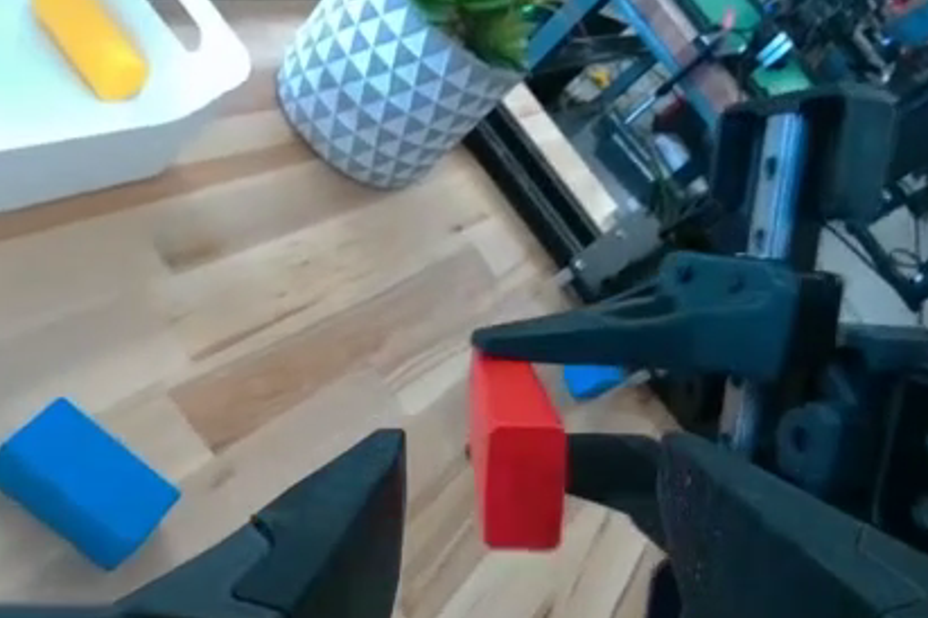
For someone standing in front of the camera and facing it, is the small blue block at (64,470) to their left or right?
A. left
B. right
B.
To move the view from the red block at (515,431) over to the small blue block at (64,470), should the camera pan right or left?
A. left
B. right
A.
